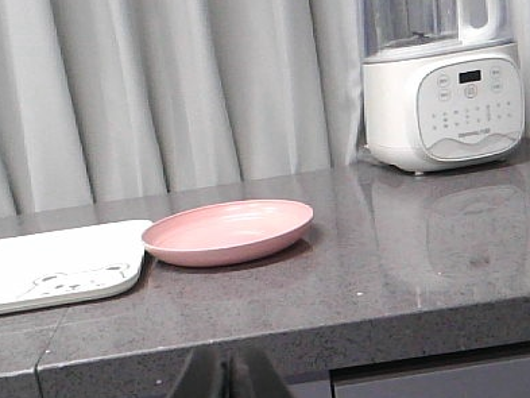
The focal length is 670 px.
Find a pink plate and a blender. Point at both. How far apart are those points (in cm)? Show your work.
Pink plate: at (233, 231), depth ≈ 79.8 cm
Blender: at (443, 85), depth ≈ 90.5 cm
Difference across the image ≈ 34.5 cm
Depth difference = 90.5 − 79.8 = 10.7 cm
Distance = √(difference across the image² + depth difference²) = √(34.5² + 10.7²) = 36.1 cm
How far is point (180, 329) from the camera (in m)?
0.549
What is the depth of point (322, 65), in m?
1.116
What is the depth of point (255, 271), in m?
0.661
